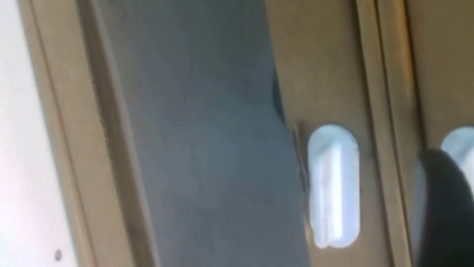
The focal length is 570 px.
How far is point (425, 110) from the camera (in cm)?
16.0
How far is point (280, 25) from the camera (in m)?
0.173
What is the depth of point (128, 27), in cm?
20.2
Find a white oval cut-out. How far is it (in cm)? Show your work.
Pixel: (334, 165)
Edges: (333, 125), (333, 247)
Span in pixels = 247 − 125 = 122 px
Real span ≈ 3.7 cm
Distance = focal length × real span ÷ span in pixels = 570 × 3.7 ÷ 122 = 17.3 cm
